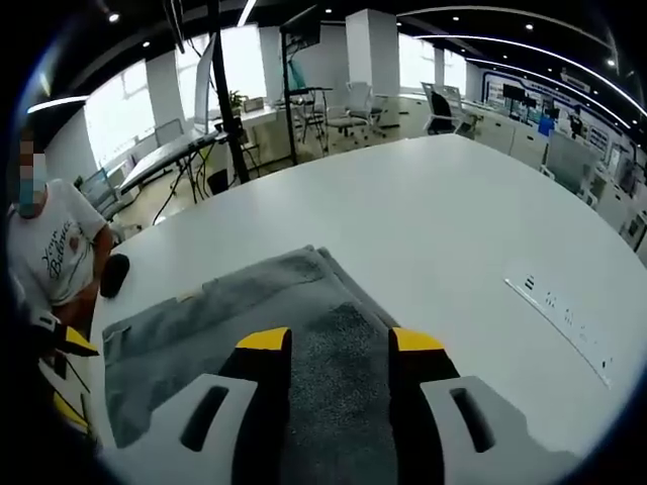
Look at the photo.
Prompt: Need depth of the surface at column 185, row 179 from the camera. Tell me briefly.
Response: 2.70m, roughly.

Prompt: Need depth of the surface at column 297, row 85 from the camera. Tell me briefly.
Response: 1.26m, roughly.

Prompt: Need depth of the surface at column 281, row 262 from the camera. Tell me briefly.
Response: 0.24m, roughly.

Prompt: Need depth of the surface at column 352, row 91 from the camera. Tell me briefly.
Response: 2.63m, roughly.

Prompt: Need depth of the surface at column 426, row 70 from the camera. Tell me briefly.
Response: 3.66m, roughly.

Prompt: Need depth of the surface at column 338, row 80 from the camera. Tell me briefly.
Response: 3.62m, roughly.

